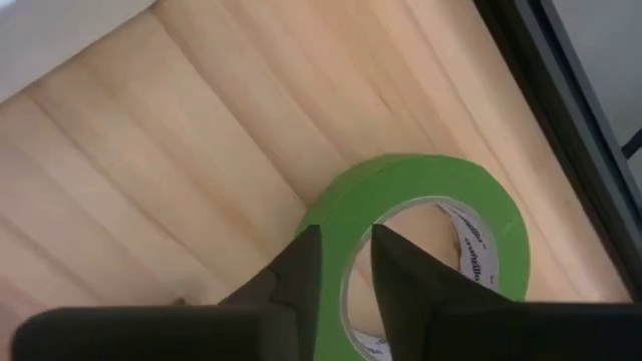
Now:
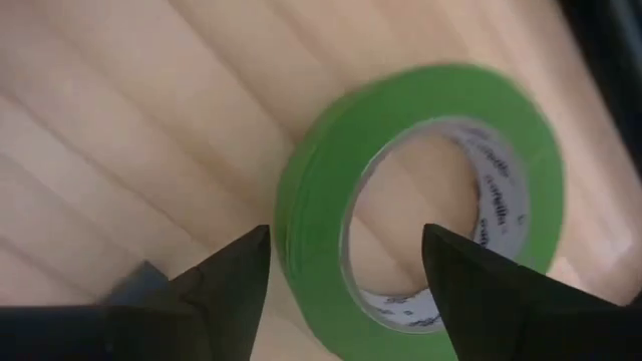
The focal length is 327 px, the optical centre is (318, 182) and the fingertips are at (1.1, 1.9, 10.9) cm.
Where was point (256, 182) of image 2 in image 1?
[272, 236]
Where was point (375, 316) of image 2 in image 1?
[365, 354]
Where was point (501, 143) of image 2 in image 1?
[476, 217]
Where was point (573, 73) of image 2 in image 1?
[544, 161]
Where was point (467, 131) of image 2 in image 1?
[451, 206]
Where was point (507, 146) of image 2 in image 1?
[480, 220]
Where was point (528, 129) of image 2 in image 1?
[498, 208]
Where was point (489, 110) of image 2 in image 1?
[466, 194]
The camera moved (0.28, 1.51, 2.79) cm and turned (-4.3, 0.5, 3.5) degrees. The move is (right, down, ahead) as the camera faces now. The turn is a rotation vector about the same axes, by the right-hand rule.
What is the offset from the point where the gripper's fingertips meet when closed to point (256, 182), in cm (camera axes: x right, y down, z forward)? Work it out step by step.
Same point in image 1: (272, 236)
Lens distortion: small
Corrected for the turn = (272, 236) rotated by (4.3, -0.5, -3.5) degrees = (272, 214)
Parallax in y = 214 − 182 = 32 px
Pixels from centre = 214 − 182 = 32 px
Depth = (focal length × move down − pixels from centre × move ahead) / parallax = (327 × 1.51 − 32 × 2.79) / 32 = (493.77 − 89.28) / 32 = 404.49 / 32 = 12.6 cm
Right of the camera = (x − centre x) × depth / focal length = (256 − 318) × 12.6 / 327 = -2.4 cm
Down from the camera = (y − centre y) × depth / focal length = (182 − 182) × 12.6 / 327 = 0.0 cm
Offset = (right, down, depth) − fingertips = (-2.4, 0.0, 12.6) − (1.1, 1.9, 10.9) = (-3.5, -1.9, 1.7) cm
If I closed now, would that point be between the fingertips? no
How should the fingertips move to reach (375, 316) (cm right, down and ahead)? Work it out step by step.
Same point in image 1: (365, 354)
Lens distortion: small
Corrected for the turn = (365, 354) rotated by (4.3, -0.5, -3.5) degrees = (370, 321)
Parallax in x = 370 − 375 = -5 px, too small to triangulate
Depth by eye ≈ 11.9 cm
Right of the camera = (x − centre x) × depth / focal length = (375 − 318) × 11.9 / 327 = 2.1 cm
Down from the camera = (y − centre y) × depth / focal length = (316 − 182) × 11.9 / 327 = 4.9 cm
Offset = (right, down, depth) − fingertips = (2.1, 4.9, 11.9) − (1.1, 1.9, 10.9) = (1.0, 3.0, 1.0) cm
If I closed now, would that point be between the fingertips? no
